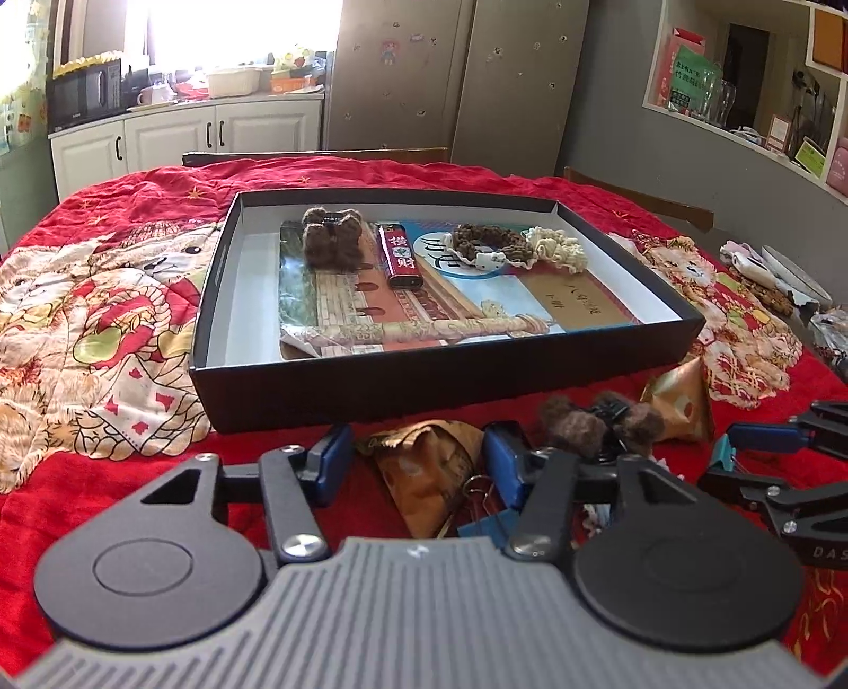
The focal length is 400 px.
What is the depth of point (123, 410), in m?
0.153
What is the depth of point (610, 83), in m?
1.140
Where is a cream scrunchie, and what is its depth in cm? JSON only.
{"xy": [557, 247], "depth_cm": 31.3}
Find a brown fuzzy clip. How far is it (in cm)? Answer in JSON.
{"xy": [332, 239], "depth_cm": 26.4}
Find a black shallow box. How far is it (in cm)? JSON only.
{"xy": [461, 371], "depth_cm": 17.9}
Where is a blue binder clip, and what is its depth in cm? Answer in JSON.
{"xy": [488, 528], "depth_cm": 13.9}
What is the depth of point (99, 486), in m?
0.122
